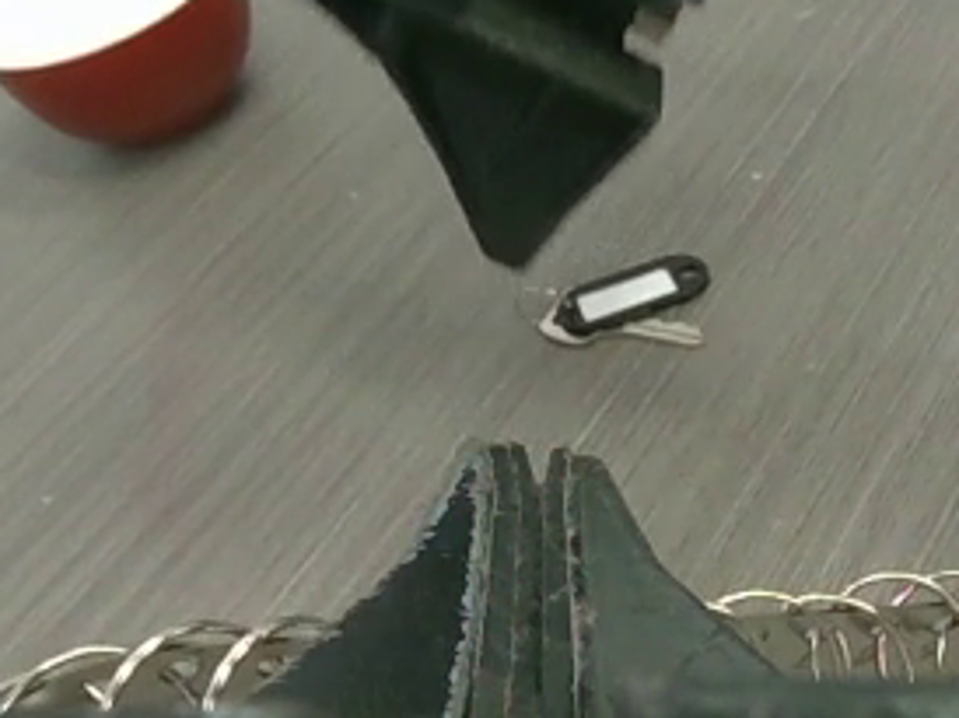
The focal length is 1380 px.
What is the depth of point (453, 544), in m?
0.112
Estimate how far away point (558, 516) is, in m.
0.120
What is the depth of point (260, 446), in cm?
42.4
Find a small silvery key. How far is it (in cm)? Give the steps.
Location: (617, 306)
Opposite edges: (558, 301), (694, 301)
Apparent size = 694 - 558 = 136 px
Physical size ≈ 4.3 cm
Depth = focal length × physical size / apparent size = 1380 × 4.3 / 136 = 43.6 cm
